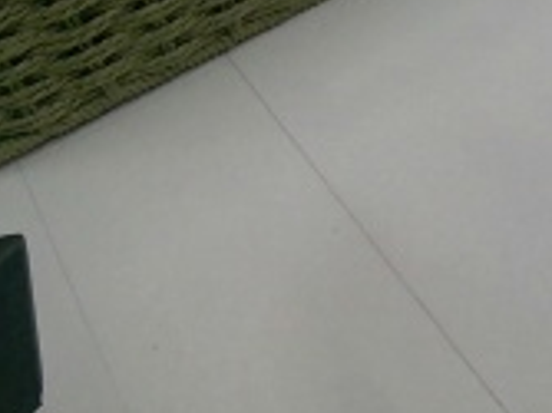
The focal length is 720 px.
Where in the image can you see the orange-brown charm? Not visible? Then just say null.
null
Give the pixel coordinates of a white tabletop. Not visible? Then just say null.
540,133
